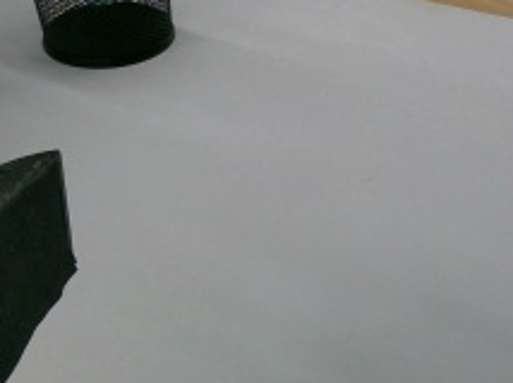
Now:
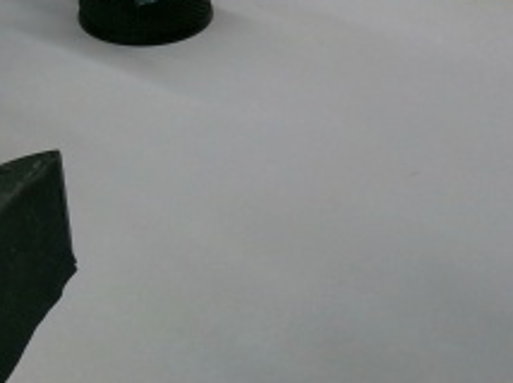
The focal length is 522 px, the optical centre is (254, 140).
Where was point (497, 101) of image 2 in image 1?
[451, 109]
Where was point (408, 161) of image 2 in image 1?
[364, 170]
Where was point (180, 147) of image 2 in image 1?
[141, 166]
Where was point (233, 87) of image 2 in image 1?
[194, 105]
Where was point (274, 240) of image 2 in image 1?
[231, 253]
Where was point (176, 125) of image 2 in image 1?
[137, 145]
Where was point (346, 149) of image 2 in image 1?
[303, 161]
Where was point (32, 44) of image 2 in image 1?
out of view
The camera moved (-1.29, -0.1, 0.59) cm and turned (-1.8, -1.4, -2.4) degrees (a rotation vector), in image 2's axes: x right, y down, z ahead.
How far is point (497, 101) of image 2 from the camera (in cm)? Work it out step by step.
Same point in image 1: (451, 109)
Lens distortion: small
Corrected for the turn = (451, 109) rotated by (1.8, 1.4, 2.4) degrees = (468, 101)
Parallax in x = 468 − 497 = -29 px
Pixels from centre = 468 − 254 = 214 px
Depth = (focal length × move right − pixels from centre × move ahead) ÷ parallax = (522 × (-1.29) − 214 × 0.59) ÷ (-29) = (-673.38 − 126.26) ÷ (-29) = -799.64 ÷ (-29) = 27.6 cm
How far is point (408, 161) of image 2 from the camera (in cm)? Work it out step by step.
Same point in image 1: (364, 170)
Lens distortion: small
Corrected for the turn = (364, 170) rotated by (1.8, 1.4, 2.4) degrees = (376, 159)
Parallax in x = 376 − 408 = -32 px
Pixels from centre = 376 − 254 = 122 px
Depth = (focal length × move right − pixels from centre × move ahead) ÷ parallax = (522 × (-1.29) − 122 × 0.59) ÷ (-32) = (-673.38 − 71.98) ÷ (-32) = -745.36 ÷ (-32) = 23.3 cm
